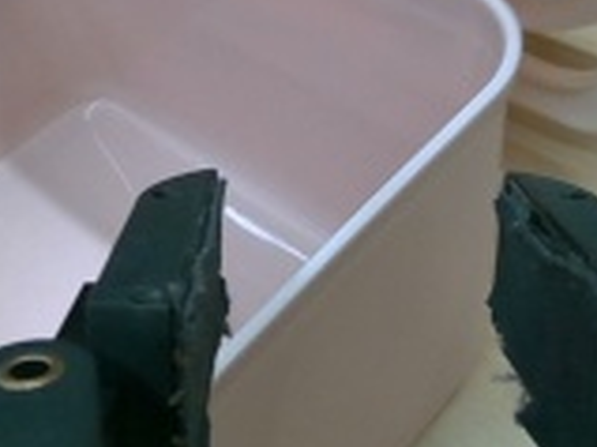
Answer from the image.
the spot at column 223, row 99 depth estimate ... 28 centimeters
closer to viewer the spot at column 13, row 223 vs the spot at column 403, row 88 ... The spot at column 403, row 88
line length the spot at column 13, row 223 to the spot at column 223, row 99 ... 10 centimeters
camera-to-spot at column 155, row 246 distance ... 8 centimeters
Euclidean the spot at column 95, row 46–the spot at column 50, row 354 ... 27 centimeters
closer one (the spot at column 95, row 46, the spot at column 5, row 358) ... The spot at column 5, row 358
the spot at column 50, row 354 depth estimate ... 7 centimeters
